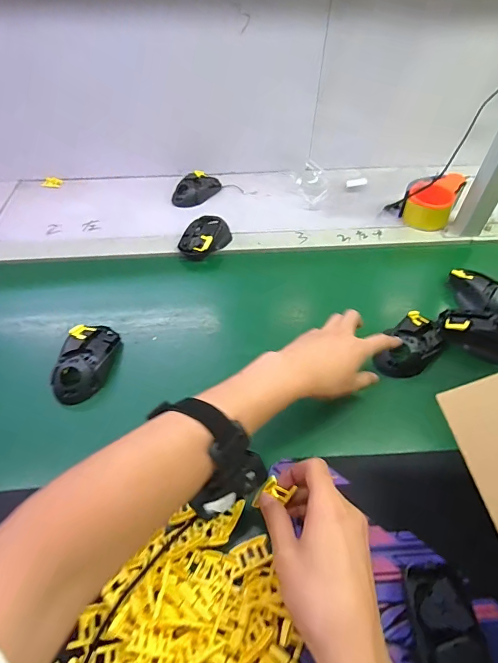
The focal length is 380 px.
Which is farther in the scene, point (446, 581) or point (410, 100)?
point (410, 100)

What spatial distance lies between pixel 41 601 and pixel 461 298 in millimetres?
637

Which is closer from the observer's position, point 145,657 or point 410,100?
point 145,657

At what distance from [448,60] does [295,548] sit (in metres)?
0.796

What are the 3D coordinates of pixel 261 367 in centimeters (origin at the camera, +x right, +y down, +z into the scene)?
(1.2, 3.3, 35.0)

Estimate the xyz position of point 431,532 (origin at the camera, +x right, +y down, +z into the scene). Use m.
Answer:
(0.184, 0.203, 0.384)

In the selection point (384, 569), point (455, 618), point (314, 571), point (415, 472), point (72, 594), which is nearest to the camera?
point (72, 594)

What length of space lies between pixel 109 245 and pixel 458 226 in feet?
2.160

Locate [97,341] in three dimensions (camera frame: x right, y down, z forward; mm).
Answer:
(-203, 13, 507)

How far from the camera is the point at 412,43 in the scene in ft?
2.192

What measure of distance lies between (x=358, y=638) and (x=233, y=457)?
141 millimetres

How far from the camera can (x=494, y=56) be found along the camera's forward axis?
623mm

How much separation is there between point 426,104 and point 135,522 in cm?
82.1

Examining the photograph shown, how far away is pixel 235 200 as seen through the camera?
82.4 centimetres

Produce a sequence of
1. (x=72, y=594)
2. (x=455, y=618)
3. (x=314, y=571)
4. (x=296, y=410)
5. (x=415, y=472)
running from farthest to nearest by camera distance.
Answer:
(x=296, y=410), (x=415, y=472), (x=455, y=618), (x=314, y=571), (x=72, y=594)

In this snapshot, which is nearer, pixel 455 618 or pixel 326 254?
pixel 455 618

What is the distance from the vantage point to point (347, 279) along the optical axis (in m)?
0.757

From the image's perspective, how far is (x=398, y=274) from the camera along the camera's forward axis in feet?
2.419

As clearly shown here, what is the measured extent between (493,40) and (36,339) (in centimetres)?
99.5

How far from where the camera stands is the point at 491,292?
22.73 inches

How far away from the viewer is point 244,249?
68.9cm

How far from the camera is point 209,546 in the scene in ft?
1.175

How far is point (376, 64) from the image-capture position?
70.9cm
